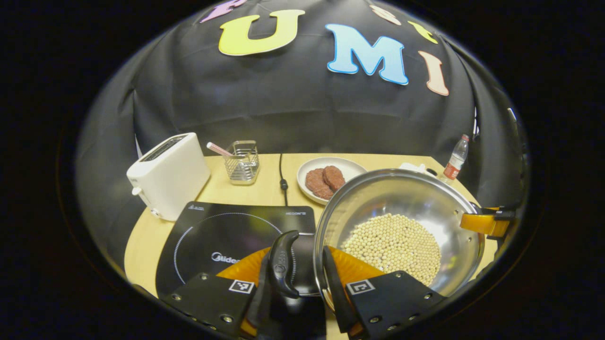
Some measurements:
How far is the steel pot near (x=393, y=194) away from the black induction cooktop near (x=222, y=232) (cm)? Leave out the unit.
30.0
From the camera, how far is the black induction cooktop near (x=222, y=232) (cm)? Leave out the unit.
21.7
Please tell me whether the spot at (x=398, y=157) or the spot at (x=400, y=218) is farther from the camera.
spot at (x=398, y=157)
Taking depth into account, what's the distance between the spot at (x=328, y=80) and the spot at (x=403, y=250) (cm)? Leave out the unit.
58.3
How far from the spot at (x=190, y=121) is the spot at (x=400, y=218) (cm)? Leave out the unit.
76.5
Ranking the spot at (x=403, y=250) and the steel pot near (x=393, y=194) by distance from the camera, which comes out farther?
steel pot near (x=393, y=194)
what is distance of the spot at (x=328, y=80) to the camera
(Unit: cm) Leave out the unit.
44.3
